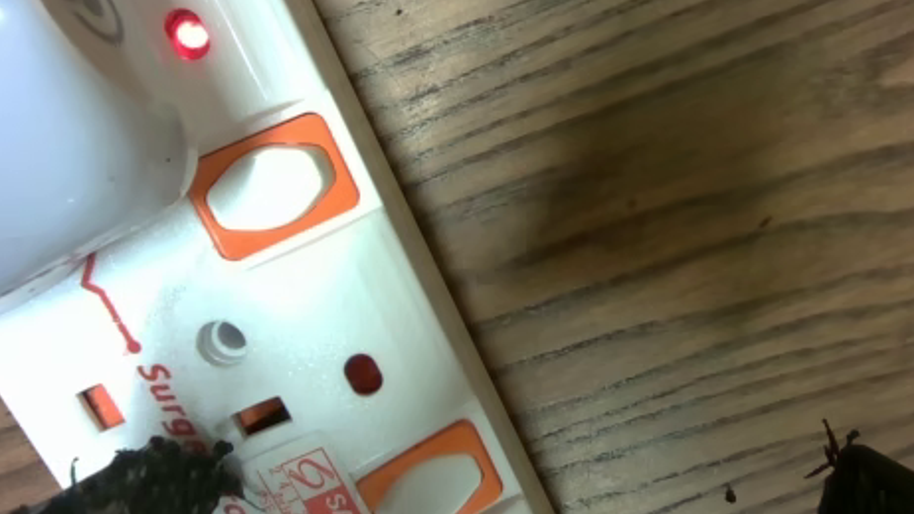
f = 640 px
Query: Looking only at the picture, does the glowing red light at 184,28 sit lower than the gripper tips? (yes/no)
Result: no
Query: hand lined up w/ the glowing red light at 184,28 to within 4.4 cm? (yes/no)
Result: no
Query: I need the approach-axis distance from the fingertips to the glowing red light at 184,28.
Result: 19 mm
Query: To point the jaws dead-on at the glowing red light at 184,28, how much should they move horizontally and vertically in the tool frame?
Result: left 45 mm / up 62 mm
